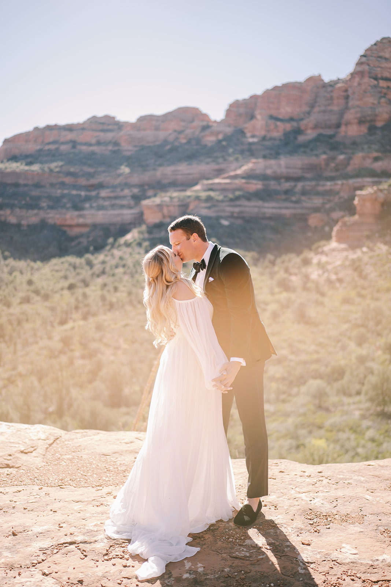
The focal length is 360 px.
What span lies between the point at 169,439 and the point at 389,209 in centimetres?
2625

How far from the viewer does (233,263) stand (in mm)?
2328

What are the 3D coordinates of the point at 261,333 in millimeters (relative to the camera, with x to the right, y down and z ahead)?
(462, 281, 2498)

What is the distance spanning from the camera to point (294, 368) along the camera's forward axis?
11438mm

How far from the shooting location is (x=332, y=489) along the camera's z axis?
9.26 feet

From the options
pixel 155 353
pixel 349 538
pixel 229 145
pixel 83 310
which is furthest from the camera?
pixel 229 145

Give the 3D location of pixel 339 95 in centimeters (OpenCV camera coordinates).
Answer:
(1905, -2626, 4728)

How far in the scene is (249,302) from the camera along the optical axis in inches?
91.0

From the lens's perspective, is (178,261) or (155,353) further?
(155,353)

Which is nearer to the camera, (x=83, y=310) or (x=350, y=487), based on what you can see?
(x=350, y=487)

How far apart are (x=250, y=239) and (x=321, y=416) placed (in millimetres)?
23083

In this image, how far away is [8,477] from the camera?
3119 mm

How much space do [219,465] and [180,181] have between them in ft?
137

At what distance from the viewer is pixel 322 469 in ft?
10.7

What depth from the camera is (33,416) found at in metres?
9.48

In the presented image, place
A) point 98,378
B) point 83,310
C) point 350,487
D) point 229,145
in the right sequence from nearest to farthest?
point 350,487 → point 98,378 → point 83,310 → point 229,145

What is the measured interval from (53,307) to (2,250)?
65.6ft

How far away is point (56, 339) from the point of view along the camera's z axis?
49.9 ft

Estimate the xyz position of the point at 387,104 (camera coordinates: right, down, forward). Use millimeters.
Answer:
(22329, -21924, 41469)

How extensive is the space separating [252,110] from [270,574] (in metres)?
61.0

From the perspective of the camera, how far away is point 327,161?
126 feet

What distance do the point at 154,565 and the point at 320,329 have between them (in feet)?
44.1

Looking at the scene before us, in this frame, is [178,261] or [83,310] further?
[83,310]
